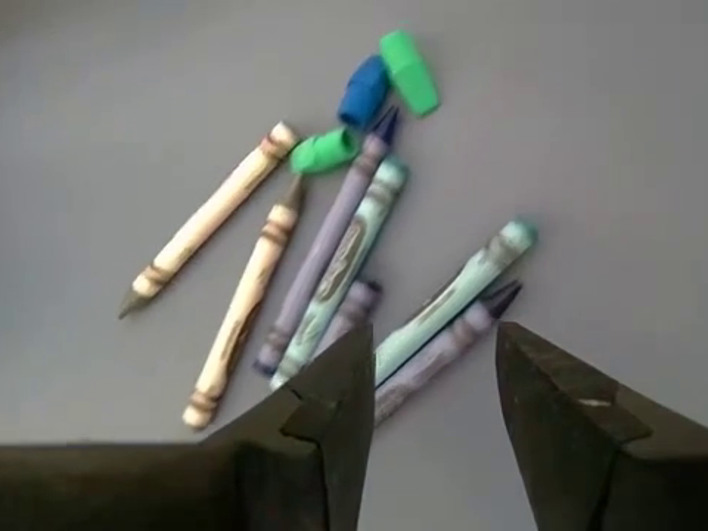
- distance from the teal crayon at pixel <463, 288> to the spot at <33, 241> (metres): 0.174
- the teal crayon at pixel <463, 288> camera distance (metres): 0.131
- farther one between the spot at <646, 266> and the spot at <6, 217>: spot at <6, 217>
- straight-line distance the spot at <62, 320> to the spot at <6, 217> (metres): 0.053
- the spot at <33, 241> camera depth (metres): 0.202
